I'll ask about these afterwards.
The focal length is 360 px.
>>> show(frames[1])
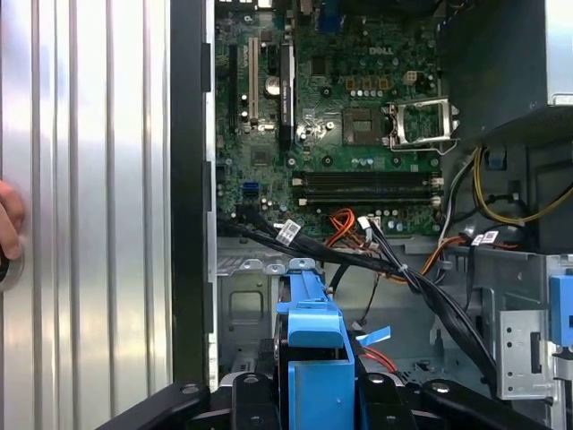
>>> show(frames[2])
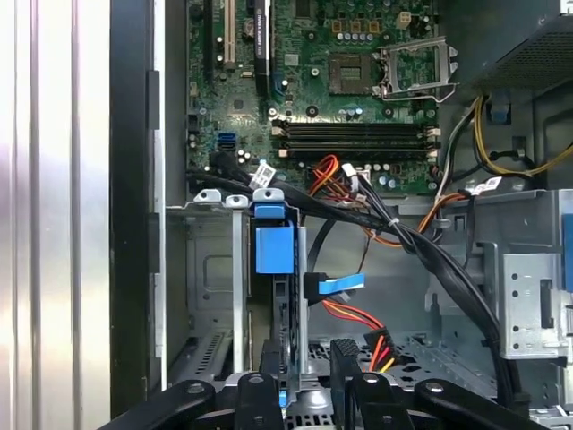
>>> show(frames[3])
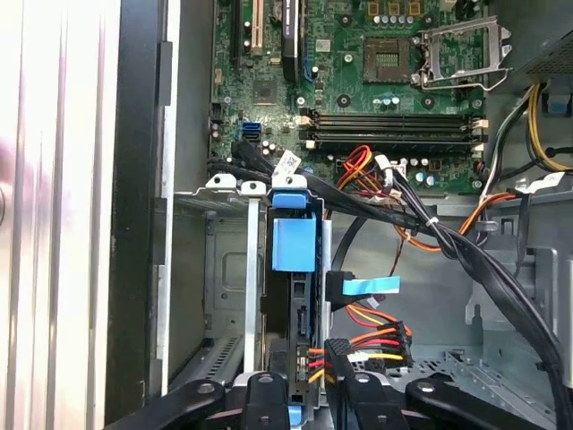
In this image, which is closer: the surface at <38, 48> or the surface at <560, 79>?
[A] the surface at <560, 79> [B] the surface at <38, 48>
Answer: A
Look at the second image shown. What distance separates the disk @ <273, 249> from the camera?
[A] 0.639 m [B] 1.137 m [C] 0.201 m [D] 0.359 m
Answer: C
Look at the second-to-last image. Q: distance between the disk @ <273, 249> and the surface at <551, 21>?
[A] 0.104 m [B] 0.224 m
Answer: B
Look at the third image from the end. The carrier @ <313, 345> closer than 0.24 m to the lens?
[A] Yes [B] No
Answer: A
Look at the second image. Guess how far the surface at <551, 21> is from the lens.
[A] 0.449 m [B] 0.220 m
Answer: B
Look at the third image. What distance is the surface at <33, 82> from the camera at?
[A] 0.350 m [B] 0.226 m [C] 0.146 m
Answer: A
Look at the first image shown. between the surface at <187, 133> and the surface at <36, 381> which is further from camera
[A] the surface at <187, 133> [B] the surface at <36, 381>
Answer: B
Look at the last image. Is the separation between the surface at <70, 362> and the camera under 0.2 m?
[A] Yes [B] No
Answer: B
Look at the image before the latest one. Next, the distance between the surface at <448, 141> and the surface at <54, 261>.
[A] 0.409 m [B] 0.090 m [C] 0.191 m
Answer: A
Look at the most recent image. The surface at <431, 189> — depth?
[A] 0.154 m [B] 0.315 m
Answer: B
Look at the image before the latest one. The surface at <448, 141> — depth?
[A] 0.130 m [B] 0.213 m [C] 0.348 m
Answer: C
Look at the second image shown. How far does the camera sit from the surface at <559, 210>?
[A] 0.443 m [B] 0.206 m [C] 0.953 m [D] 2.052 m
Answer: B
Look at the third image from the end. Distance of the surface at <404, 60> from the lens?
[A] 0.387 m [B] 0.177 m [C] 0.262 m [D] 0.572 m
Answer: A
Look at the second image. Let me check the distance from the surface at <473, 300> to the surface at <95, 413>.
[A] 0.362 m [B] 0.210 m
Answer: A
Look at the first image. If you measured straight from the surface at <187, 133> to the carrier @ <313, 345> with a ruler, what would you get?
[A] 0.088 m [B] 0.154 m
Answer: B
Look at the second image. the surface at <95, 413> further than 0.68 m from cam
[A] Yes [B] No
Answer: B
